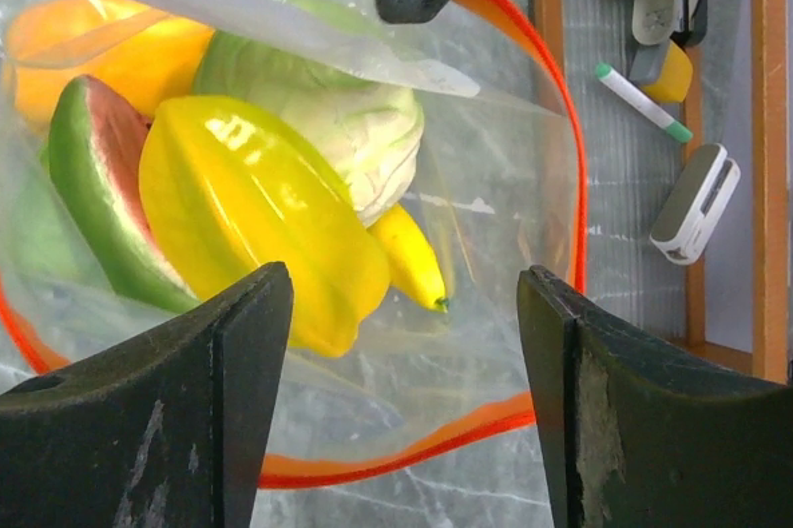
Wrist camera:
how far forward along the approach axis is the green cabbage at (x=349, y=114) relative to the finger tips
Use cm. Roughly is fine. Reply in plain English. The green cabbage at (x=349, y=114) lies ahead of the gripper tips, along the gripper axis, by 7 cm.
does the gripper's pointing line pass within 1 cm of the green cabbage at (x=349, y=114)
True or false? false
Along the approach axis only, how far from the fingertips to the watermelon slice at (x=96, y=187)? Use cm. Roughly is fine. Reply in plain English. The gripper's remaining advance to be level with the watermelon slice at (x=96, y=187) is 4 cm.
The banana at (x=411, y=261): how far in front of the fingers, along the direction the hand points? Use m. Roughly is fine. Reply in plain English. In the gripper's forward direction, the gap from the tips to the banana at (x=411, y=261) measures 0.07 m.
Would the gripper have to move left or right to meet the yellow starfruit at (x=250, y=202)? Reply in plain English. With respect to the fingers, the yellow starfruit at (x=250, y=202) is located on the left.
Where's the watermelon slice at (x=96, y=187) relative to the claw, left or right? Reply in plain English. The lateral correction needed for the watermelon slice at (x=96, y=187) is to the left.
